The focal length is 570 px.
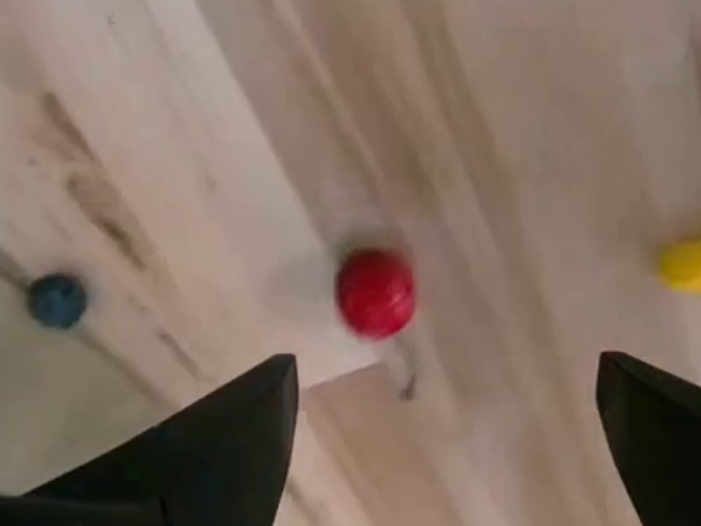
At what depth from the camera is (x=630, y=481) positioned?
88mm

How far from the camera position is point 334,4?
135 millimetres

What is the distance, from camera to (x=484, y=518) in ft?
0.65

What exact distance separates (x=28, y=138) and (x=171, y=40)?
0.05 metres

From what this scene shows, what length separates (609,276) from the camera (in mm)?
156

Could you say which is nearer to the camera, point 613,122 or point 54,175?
point 613,122

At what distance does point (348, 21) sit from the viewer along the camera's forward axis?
136 mm

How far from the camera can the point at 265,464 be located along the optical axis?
0.09m

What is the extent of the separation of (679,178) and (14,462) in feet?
0.76

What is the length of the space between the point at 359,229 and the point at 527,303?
5.4cm

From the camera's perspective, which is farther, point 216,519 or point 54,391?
point 54,391

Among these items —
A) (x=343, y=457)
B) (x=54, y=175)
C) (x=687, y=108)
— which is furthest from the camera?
(x=343, y=457)

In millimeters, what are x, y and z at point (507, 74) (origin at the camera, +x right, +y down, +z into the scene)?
(39, -46, 137)

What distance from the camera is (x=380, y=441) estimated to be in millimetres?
187

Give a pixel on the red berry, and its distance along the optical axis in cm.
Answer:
[376,291], 14.7 cm

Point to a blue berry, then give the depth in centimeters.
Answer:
[56, 300], 16.3 centimeters

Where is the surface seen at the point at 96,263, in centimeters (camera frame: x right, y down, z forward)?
(-7.2, 0.0, 16.9)

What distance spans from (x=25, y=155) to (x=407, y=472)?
150mm

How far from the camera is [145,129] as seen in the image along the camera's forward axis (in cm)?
15.2
